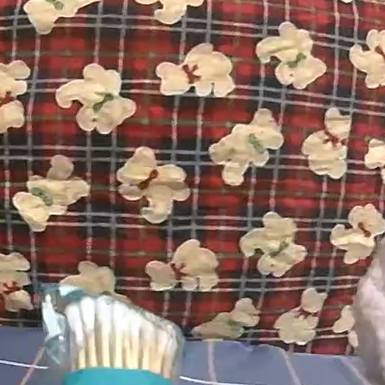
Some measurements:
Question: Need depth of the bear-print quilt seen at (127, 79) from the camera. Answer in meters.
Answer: 0.405 m

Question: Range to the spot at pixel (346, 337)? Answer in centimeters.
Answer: 48.9 cm

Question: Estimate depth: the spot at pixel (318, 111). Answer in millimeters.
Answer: 438 mm

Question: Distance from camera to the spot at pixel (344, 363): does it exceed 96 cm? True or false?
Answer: False

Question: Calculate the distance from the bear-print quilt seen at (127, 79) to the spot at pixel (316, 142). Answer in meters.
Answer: 0.202 m

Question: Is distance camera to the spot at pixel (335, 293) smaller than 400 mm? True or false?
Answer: False

